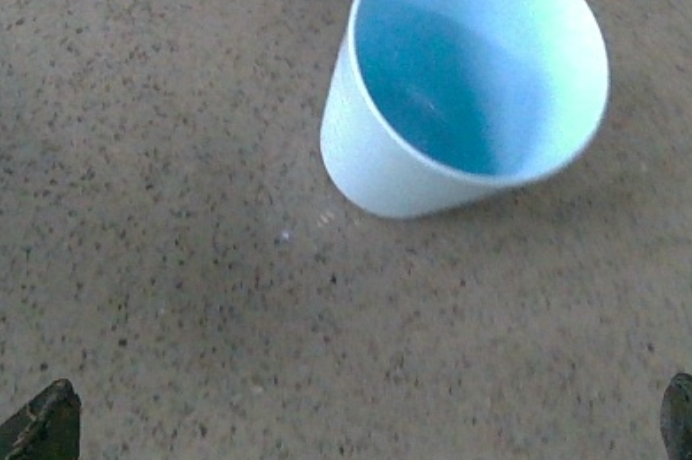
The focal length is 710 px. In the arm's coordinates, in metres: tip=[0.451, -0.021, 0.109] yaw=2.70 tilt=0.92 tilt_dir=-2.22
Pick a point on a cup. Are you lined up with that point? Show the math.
Cup: pixel (469, 89)
Spot straight below the gripper: (213, 458)
Gap right in the picture ~ 0.076 m
Gap up in the picture ~ 0.123 m
Picture right, in the arm's axes = (cos(yaw), sin(yaw)) = (cos(2.70), sin(2.70)) = (-0.904, 0.427)
Picture up, in the arm's axes = (-sin(yaw), cos(yaw)) = (-0.427, -0.904)
Move = gap right * picture right + gap up * picture up = 0.076 * (-0.904, 0.427) + 0.123 * (-0.427, -0.904) = (-0.121, -0.079) m
Target = tip + move = (0.451, -0.021) + (-0.121, -0.079) = (0.330, -0.100) m
Distance to move = sqrt((-0.121)**2 + (-0.079)**2) = 0.145 m
Lined up (within 0.02 m)? 0.145 >= 0.02, so no
